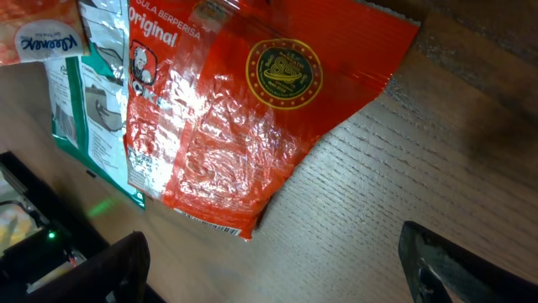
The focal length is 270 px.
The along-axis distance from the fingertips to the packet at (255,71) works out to 3.4 centimetres.
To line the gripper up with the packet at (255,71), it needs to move 0.4 centimetres to the left.
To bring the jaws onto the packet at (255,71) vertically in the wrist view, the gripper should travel 5.6 centimetres up.
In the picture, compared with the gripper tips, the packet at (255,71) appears higher.
